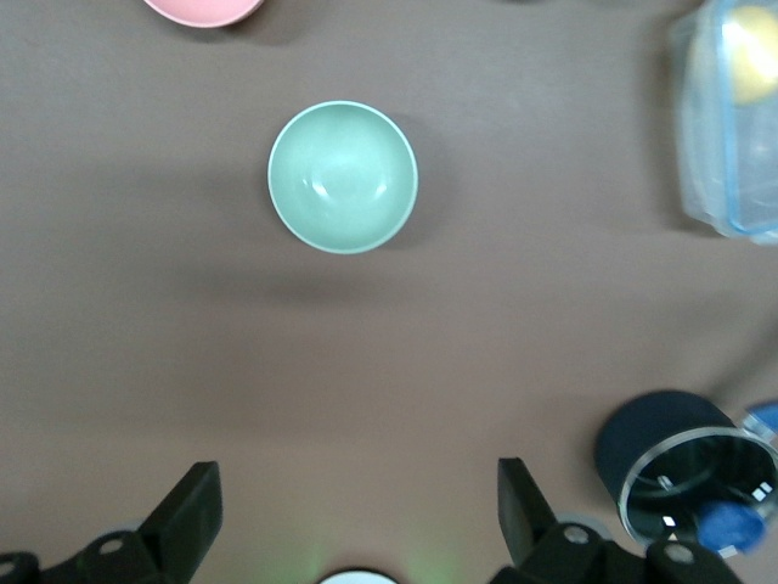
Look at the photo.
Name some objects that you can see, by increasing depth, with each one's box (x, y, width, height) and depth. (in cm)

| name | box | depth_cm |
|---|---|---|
| clear plastic container | [671, 0, 107, 245] | 36.4 |
| yellow round object | [723, 5, 55, 100] | 37.1 |
| mint green bowl | [267, 101, 151, 153] | 45.4 |
| blue plastic object | [698, 501, 69, 51] | 46.0 |
| black cup | [594, 391, 184, 154] | 52.0 |

